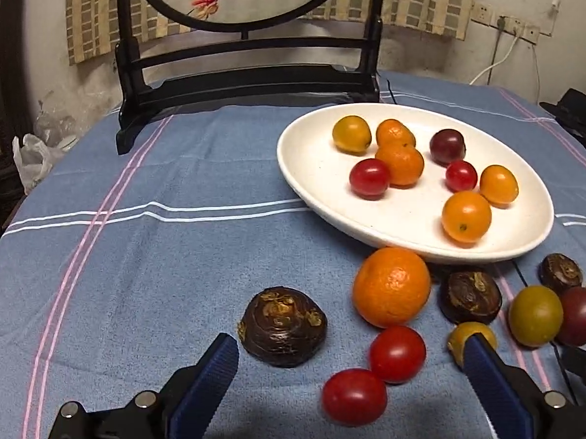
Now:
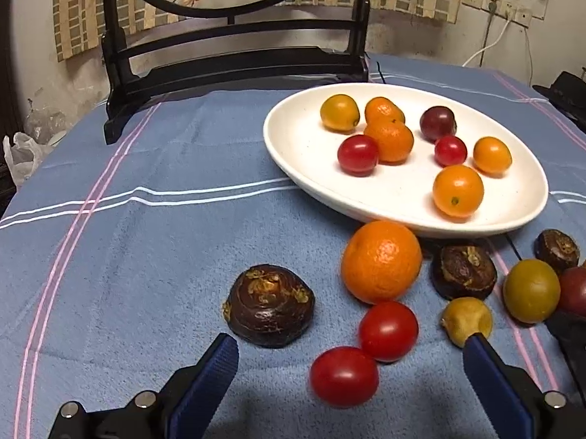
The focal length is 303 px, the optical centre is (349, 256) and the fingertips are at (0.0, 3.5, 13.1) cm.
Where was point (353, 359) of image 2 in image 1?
[363, 380]
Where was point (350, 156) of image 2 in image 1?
[362, 179]
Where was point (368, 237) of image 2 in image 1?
[380, 264]
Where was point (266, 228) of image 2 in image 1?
[280, 249]
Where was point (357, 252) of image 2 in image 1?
[369, 278]
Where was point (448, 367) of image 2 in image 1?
[453, 389]
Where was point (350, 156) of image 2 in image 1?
[362, 180]
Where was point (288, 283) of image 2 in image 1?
[302, 306]
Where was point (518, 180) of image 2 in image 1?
[525, 206]
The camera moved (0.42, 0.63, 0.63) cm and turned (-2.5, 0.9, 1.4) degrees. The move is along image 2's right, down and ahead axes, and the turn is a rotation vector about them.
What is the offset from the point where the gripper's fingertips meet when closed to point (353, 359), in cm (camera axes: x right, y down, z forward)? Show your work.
Same point in image 1: (363, 380)
Lens distortion: small
Without the rotation = (363, 380) rotated by (2.5, -0.9, -1.4) degrees = (361, 364)
Shift in x = 361 - 353 = 8 px, too small to triangulate
Depth by eye ≈ 12.3 cm
Right of the camera ≈ 0.1 cm
Down from the camera ≈ 4.4 cm
From the fingertips = (right, down, depth) - fingertips = (0.1, 4.4, 12.3) - (0.0, 3.5, 13.1) = (0.1, 0.9, -0.8) cm
Between the fingers? yes
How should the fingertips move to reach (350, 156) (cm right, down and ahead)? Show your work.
Same point in image 1: (362, 179)
Lens distortion: small
Without the rotation = (362, 179) rotated by (2.5, -0.9, -1.4) degrees = (355, 165)
Shift in y = 165 - 156 = 9 px, too small to triangulate
Depth by eye ≈ 21.8 cm
Right of the camera ≈ 0.1 cm
Down from the camera ≈ -7.5 cm
From the fingertips = (right, down, depth) - fingertips = (0.1, -7.5, 21.8) - (0.0, 3.5, 13.1) = (0.1, -11.0, 8.7) cm
Between the fingers? no
